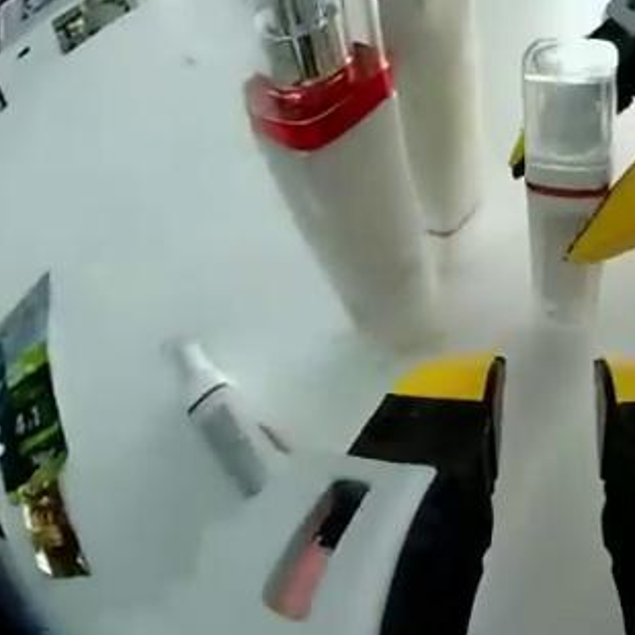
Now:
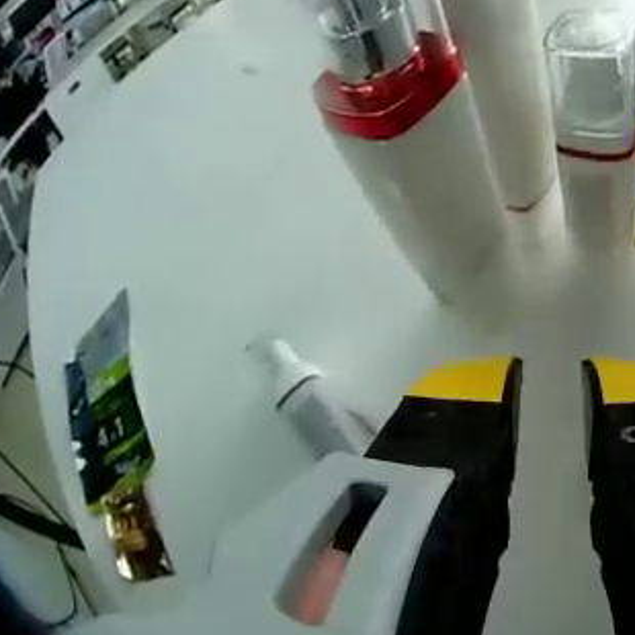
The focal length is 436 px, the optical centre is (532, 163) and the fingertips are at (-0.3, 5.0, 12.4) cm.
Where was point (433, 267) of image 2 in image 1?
[349, 285]
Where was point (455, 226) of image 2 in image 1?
[375, 245]
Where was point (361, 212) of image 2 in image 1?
[281, 222]
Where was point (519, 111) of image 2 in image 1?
[446, 134]
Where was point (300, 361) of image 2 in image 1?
[211, 368]
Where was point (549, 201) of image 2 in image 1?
[471, 228]
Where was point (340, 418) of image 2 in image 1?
[250, 430]
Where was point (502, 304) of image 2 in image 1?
[417, 326]
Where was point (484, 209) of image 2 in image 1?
[404, 231]
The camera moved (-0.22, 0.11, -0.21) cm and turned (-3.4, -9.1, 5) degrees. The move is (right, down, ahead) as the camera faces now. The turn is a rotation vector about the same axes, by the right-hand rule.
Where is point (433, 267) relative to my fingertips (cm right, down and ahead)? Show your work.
Match in image 1: (349, 285)
Lens distortion: too large to triangulate
Estimated depth ≈ 15.8 cm
Right of the camera ≈ -3.7 cm
Down from the camera ≈ 3.9 cm
From the fingertips = (right, down, depth) - fingertips = (-3.7, 3.9, 15.8) - (-0.3, 5.0, 12.4) = (-3.4, -1.1, 3.4) cm
If I closed now, would that point be between the fingertips? no
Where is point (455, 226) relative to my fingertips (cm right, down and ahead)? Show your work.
Match in image 1: (375, 245)
Lens distortion: small
Without the rotation = (375, 245) rotated by (3.4, 9.1, -5) degrees = (457, 225)
Shift in x = 457 - 455 = 2 px, too small to triangulate
Estimated depth ≈ 14.2 cm
Right of the camera = (x - centre x) · depth / focal length = (455 - 532) · 14.2 / 436 = -2.5 cm
Down from the camera = (y - centre y) · depth / focal length = (226 - 163) · 14.2 / 436 = 2.1 cm
From the fingertips = (right, down, depth) - fingertips = (-2.5, 2.1, 14.2) - (-0.3, 5.0, 12.4) = (-2.2, -2.9, 1.8) cm
If I closed now, would that point be between the fingertips? no
